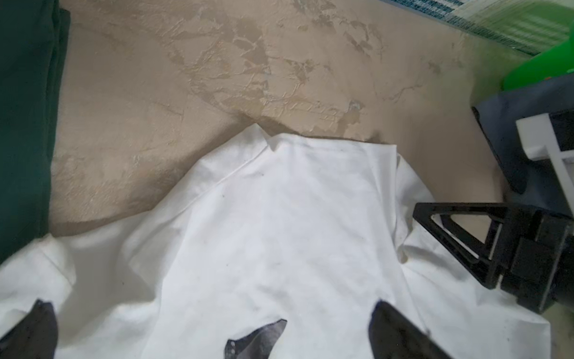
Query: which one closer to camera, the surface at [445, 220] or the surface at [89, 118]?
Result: surface at [89, 118]
